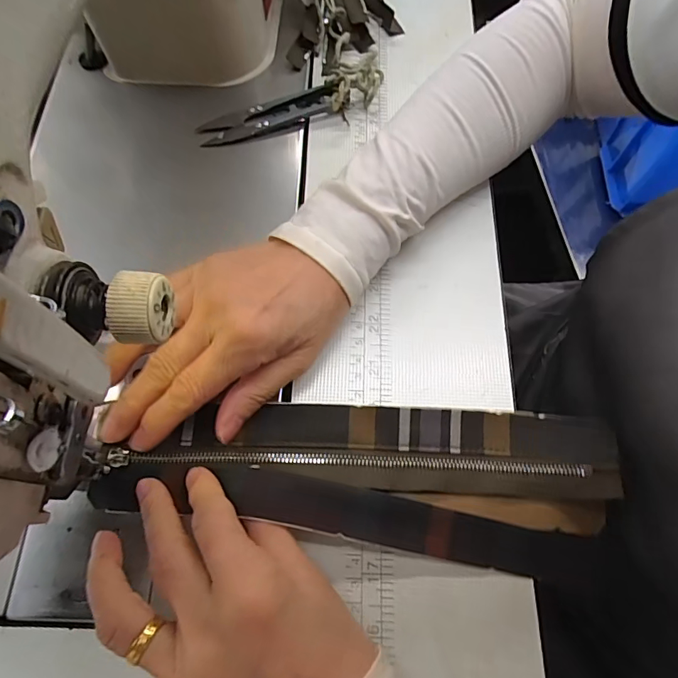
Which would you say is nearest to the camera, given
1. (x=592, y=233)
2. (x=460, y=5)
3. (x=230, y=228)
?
(x=230, y=228)

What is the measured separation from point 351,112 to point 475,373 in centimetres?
19.6

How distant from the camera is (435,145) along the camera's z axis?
249mm

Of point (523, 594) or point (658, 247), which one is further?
point (523, 594)

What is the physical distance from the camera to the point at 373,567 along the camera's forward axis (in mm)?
215

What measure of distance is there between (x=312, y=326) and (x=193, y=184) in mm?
142

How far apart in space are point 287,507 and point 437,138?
0.675ft

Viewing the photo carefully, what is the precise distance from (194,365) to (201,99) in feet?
0.681

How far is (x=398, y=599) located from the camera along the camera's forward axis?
0.210m

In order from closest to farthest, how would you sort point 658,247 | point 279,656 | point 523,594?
point 279,656 → point 658,247 → point 523,594

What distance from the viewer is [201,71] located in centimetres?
31.6

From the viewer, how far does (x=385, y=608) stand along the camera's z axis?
0.209 m

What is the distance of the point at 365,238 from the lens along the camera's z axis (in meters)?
0.236

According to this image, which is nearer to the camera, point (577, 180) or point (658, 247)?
point (658, 247)

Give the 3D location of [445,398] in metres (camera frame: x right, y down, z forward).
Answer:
(0.057, 0.032, 0.245)

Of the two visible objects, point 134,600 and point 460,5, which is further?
point 460,5

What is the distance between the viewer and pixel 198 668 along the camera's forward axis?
152 mm

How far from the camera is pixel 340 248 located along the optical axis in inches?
9.10

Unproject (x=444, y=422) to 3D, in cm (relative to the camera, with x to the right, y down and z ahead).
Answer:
(5.3, 4.3, 23.1)

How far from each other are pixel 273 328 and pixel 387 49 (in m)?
0.252

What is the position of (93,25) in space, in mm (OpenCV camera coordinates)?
(-154, -197, 287)

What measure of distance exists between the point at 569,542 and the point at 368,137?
0.266 meters

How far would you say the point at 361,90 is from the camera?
0.308 m
